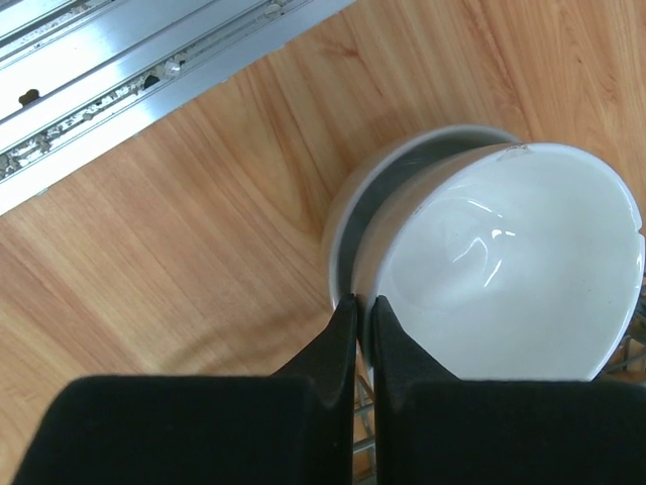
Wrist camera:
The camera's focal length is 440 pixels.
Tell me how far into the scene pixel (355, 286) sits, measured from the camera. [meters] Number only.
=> 0.143
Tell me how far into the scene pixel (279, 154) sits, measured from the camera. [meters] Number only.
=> 0.210
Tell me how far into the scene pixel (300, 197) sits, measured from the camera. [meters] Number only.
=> 0.219
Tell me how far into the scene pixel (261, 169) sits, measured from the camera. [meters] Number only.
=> 0.210
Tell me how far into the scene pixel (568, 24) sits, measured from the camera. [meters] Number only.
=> 0.233
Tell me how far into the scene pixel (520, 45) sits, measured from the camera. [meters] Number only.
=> 0.228
